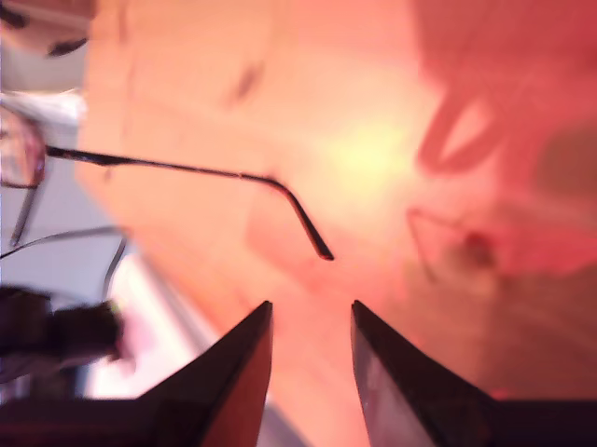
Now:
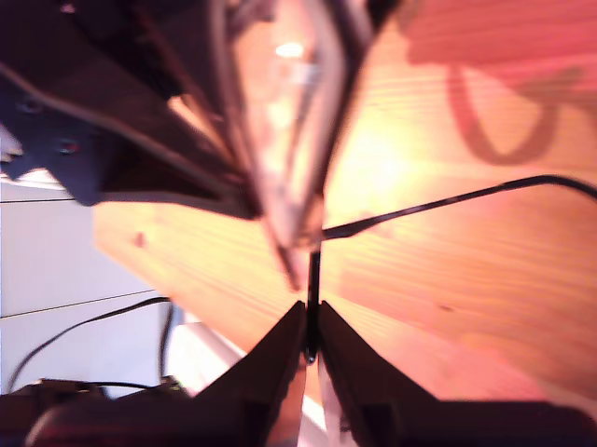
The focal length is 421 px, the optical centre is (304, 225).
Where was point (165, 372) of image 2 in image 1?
[108, 298]
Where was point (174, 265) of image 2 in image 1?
[131, 204]
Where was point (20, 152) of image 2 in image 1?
out of view
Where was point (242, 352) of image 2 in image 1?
[171, 287]
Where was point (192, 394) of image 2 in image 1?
[126, 319]
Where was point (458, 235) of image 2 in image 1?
[329, 204]
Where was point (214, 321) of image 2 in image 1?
[153, 258]
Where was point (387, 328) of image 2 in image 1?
[273, 275]
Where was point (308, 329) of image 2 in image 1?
on the gripper
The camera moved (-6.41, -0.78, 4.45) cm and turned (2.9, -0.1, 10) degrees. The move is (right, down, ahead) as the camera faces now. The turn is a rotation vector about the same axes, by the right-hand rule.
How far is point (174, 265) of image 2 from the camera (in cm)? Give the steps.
Match in image 1: (131, 204)
Lens distortion: small
With the camera's turn undone = (131, 204) rotated by (-2.9, 0.1, -10) degrees = (133, 256)
Shift in x = 133 - 174 = -41 px
Pixels from centre = 133 - 304 = -171 px
Depth = (focal length × move right - pixels from centre × move ahead) / shift = (421 × (-6.41) - (-171) × 4.45) / (-41) = (-2698.61 - (-760.95)) / (-41) = -1937.66 / (-41) = 47.3 cm
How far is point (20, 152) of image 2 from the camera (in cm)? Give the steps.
Match in image 1: out of view, so can't triangulate
Depth ≈ 12.9 cm
